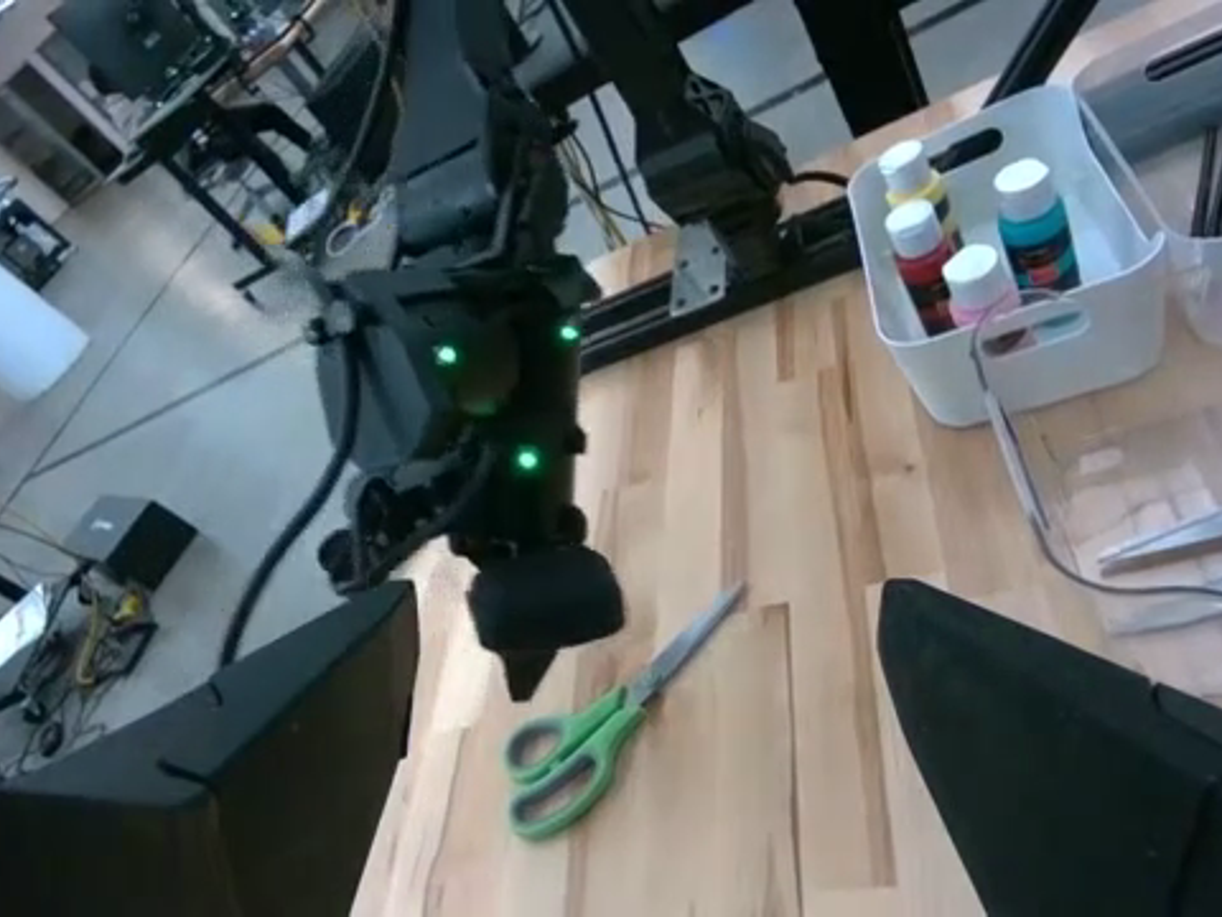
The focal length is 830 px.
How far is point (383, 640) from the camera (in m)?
0.09
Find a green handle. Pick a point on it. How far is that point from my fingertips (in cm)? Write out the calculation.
Where the fingertips would meet: at (654, 609), depth ≈ 11.0 cm
Green handle: at (556, 798), depth ≈ 47.8 cm
Forward = object depth − fingertip depth = 47.8 − 11.0 = 36.8 cm
Right of the fingertips ≈ -2.3 cm
Down from the fingertips ≈ 17.4 cm
Straight-line distance = √(forward² + right² + down²) = √(36.8² + (-2.3)² + 17.4²) = 40.8 cm
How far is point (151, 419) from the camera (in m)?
4.31
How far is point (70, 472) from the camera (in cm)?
445.9
